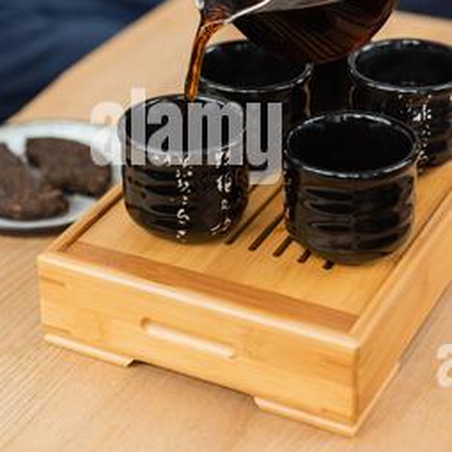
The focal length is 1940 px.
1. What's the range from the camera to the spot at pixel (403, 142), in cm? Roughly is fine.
Estimated at 98 cm.
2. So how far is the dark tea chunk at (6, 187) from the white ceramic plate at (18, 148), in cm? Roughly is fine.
Around 6 cm.
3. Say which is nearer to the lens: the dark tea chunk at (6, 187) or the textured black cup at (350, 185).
It looks like the textured black cup is nearer.
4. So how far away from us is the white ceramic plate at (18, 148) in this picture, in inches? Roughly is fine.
Somewhere near 46 in.
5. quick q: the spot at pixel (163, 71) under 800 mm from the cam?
No
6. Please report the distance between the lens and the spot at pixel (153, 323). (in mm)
I'd estimate 967 mm.
